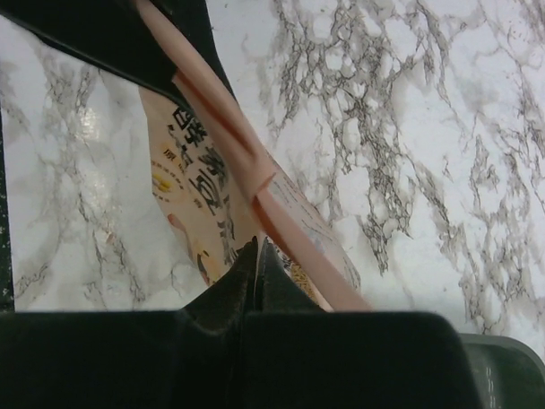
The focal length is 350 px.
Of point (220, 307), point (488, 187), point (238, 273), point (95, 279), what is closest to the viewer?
point (220, 307)

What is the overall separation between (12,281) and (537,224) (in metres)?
0.60

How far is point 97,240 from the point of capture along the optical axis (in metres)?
0.35

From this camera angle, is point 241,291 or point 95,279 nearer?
point 241,291

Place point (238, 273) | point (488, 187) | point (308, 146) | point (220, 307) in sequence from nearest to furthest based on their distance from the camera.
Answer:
point (220, 307) → point (238, 273) → point (308, 146) → point (488, 187)

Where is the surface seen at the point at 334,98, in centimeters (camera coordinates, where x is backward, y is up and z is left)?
(-41.4, 12.6, -7.4)

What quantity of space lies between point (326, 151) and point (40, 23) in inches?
13.74

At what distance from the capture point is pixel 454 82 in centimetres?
44.6

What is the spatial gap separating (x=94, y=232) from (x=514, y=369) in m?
0.47

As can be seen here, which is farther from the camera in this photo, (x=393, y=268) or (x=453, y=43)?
(x=453, y=43)

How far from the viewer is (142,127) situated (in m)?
0.37

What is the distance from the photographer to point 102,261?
0.35 meters

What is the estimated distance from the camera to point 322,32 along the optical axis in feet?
1.38

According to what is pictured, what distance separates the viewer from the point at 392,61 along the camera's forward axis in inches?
17.05

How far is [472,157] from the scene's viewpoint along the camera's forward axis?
1.439 ft

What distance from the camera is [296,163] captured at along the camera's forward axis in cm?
39.7

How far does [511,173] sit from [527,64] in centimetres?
15.8

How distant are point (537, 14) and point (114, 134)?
1.900ft

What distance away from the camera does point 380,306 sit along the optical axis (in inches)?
15.62

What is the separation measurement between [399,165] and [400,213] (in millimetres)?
58

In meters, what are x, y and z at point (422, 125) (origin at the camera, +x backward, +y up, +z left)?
(-0.431, 0.098, -0.186)

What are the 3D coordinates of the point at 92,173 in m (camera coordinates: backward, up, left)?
(-0.359, 0.032, 0.184)

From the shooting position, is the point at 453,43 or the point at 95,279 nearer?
the point at 95,279
